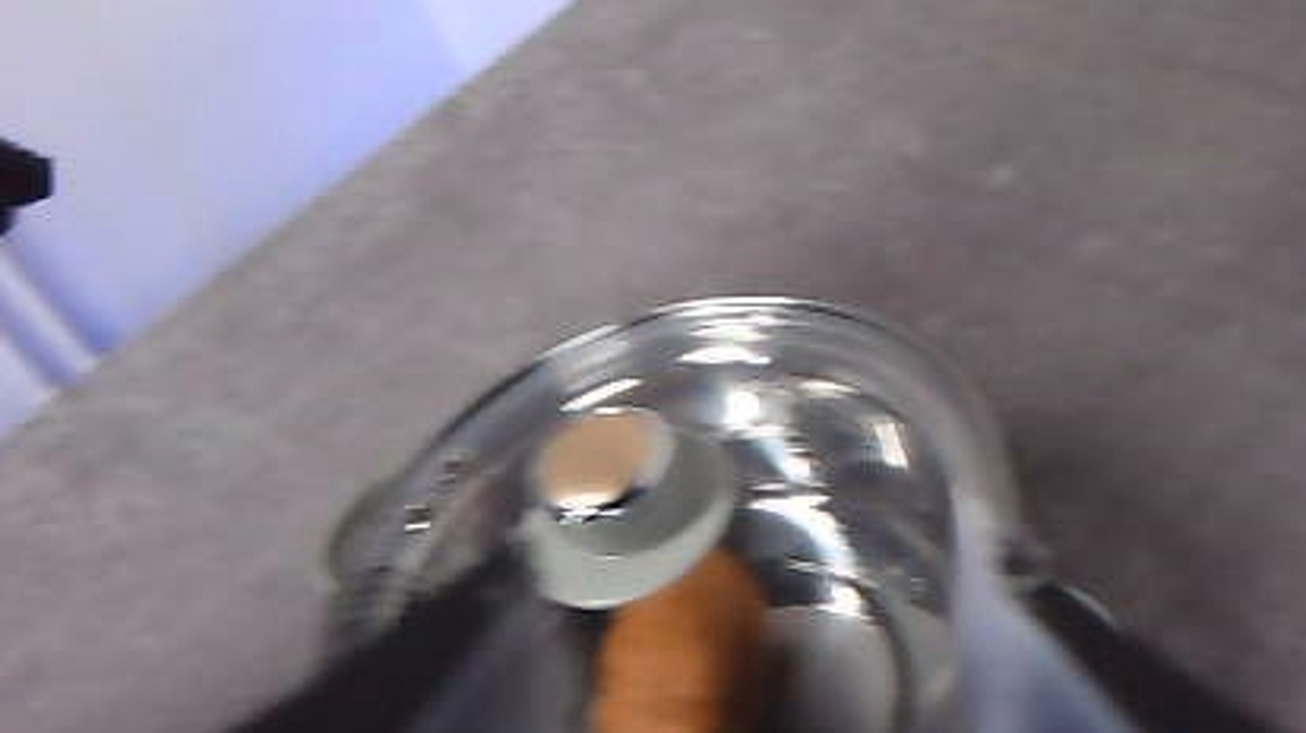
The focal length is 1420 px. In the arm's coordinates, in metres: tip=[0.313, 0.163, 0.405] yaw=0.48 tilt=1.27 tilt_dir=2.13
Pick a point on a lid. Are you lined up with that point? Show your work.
Lid: at (798, 456)
Going straight down, the gripper lands: below the image
Gap right in the image ≈ -0.052 m
Gap up in the image ≈ 0.293 m
Image right, in the arm's axes = (cos(yaw), sin(yaw)) = (cos(0.48), sin(0.48)) = (0.887, 0.462)
Image up, in the arm's axes = (-sin(yaw), cos(yaw)) = (-0.462, 0.887)
Move = gap right × image right + gap up × image up = -0.052 × (0.887, 0.462) + 0.293 × (-0.462, 0.887) = (-0.181, 0.236) m
Target = tip + move = (0.313, 0.163) + (-0.181, 0.236) = (0.132, 0.399) m
Length of the move = √((-0.181)² + 0.236²) = 0.297 m
Lined up (within 0.02 m)? 0.297 ≥ 0.02, so no
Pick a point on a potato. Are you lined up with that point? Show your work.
Potato: at (678, 680)
Going straight down, the gripper lands: below the image
Gap right in the image ≈ -0.093 m
Gap up in the image ≈ 0.197 m
Image right, in the arm's axes = (cos(yaw), sin(yaw)) = (cos(0.48), sin(0.48)) = (0.887, 0.462)
Image up, in the arm's axes = (-sin(yaw), cos(yaw)) = (-0.462, 0.887)
Move = gap right × image right + gap up × image up = -0.093 × (0.887, 0.462) + 0.197 × (-0.462, 0.887) = (-0.174, 0.132) m
Target = tip + move = (0.313, 0.163) + (-0.174, 0.132) = (0.139, 0.295) m
Length of the move = √((-0.174)² + 0.132²) = 0.218 m
Lined up (within 0.02 m)? 0.218 ≥ 0.02, so no
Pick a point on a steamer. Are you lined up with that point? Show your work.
Steamer: at (403, 503)
Going straight down, the gripper lands: below the image
Gap right in the image ≈ -0.195 m
Gap up in the image ≈ 0.272 m
Image right, in the arm's axes = (cos(yaw), sin(yaw)) = (cos(0.48), sin(0.48)) = (0.887, 0.462)
Image up, in the arm's axes = (-sin(yaw), cos(yaw)) = (-0.462, 0.887)
Move = gap right × image right + gap up × image up = -0.195 × (0.887, 0.462) + 0.272 × (-0.462, 0.887) = (-0.299, 0.151) m
Target = tip + move = (0.313, 0.163) + (-0.299, 0.151) = (0.014, 0.314) m
Length of the move = √((-0.299)² + 0.151²) = 0.335 m
Lined up (within 0.02 m)? 0.335 ≥ 0.02, so no
